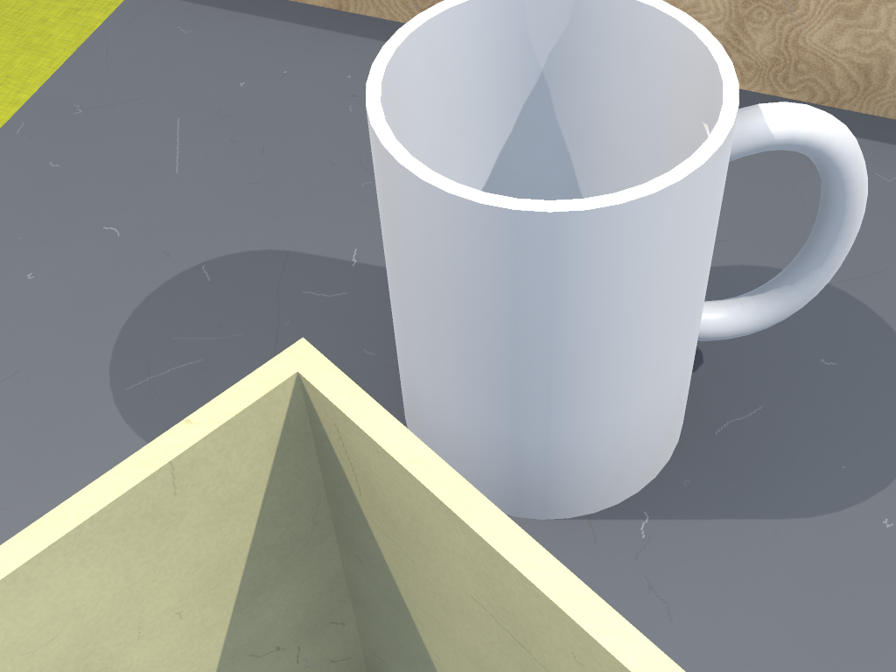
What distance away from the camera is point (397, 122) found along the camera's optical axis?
0.254 meters

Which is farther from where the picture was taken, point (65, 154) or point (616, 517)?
point (65, 154)

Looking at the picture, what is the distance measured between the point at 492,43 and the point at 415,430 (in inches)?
3.78

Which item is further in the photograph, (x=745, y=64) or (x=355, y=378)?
(x=745, y=64)

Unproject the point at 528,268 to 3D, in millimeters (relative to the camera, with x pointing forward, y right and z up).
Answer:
(221, 15, 13)

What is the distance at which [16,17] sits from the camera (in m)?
2.094

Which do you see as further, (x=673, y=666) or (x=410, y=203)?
(x=410, y=203)

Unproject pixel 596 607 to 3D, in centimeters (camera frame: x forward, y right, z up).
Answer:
(14.1, 1.8, -3.2)

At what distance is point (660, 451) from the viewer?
0.286 metres

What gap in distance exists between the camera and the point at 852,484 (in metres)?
0.290

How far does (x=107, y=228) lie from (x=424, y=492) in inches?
9.34

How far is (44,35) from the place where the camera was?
205.6 cm

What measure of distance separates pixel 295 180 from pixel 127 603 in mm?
221

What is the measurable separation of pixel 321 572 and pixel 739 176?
8.46 inches

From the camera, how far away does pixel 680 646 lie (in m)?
0.265

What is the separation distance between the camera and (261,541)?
18.5 cm

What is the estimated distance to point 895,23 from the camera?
353 mm
